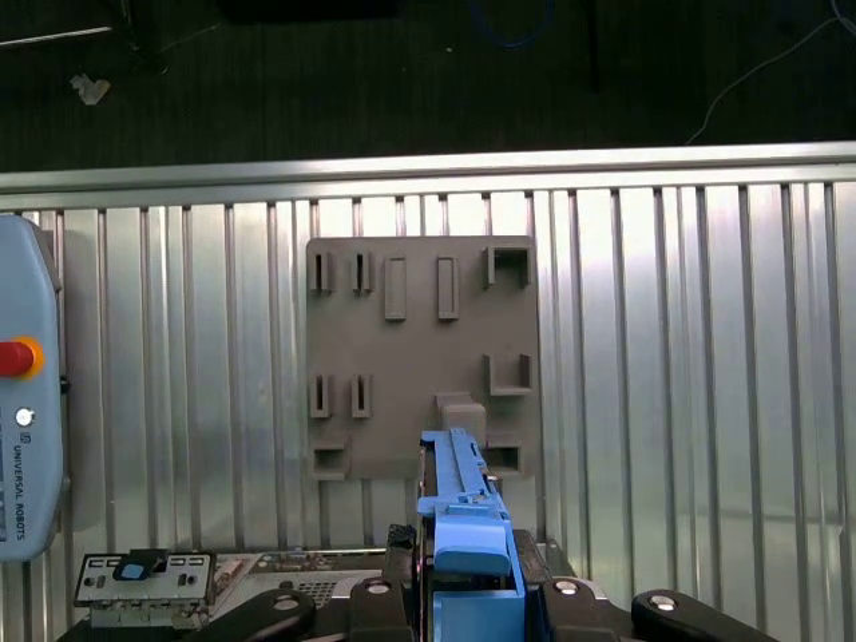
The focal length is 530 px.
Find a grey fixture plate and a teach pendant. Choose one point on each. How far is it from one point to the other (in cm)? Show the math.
Grey fixture plate: at (421, 353), depth ≈ 47.5 cm
Teach pendant: at (20, 403), depth ≈ 44.2 cm
Difference across the image ≈ 34.1 cm
Depth difference = 47.5 - 44.2 = 3.3 cm
Distance = sqrt(difference across the image^2 + depth difference^2) = sqrt(34.1^2 + 3.3^2) = 34.3 cm
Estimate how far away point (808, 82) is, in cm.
131.7
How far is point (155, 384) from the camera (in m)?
0.49
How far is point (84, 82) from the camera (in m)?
1.30
